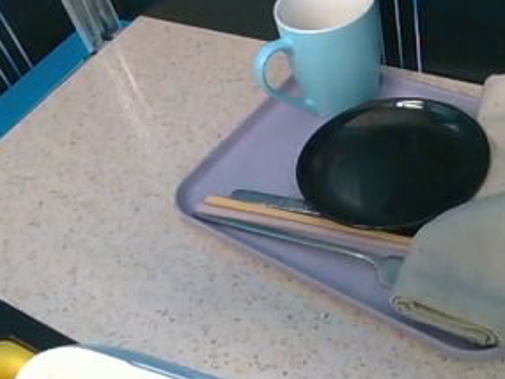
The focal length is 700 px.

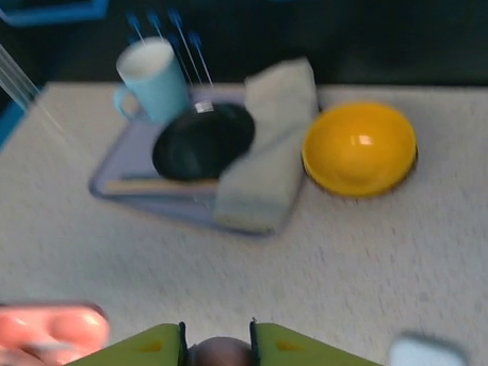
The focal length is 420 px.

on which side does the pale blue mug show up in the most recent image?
left
